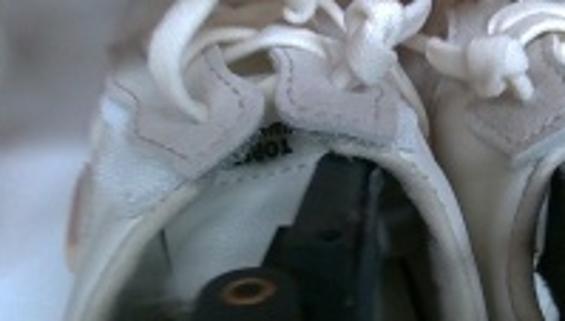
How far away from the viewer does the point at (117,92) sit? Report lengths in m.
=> 0.107 metres
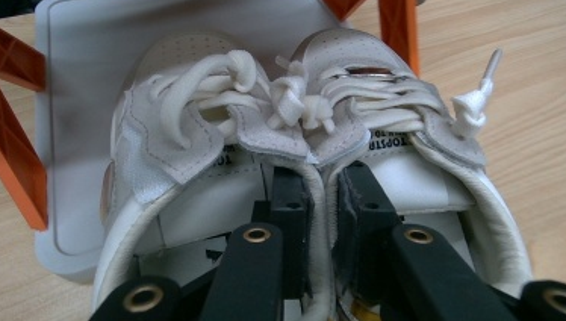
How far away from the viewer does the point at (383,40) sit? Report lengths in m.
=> 0.230 metres
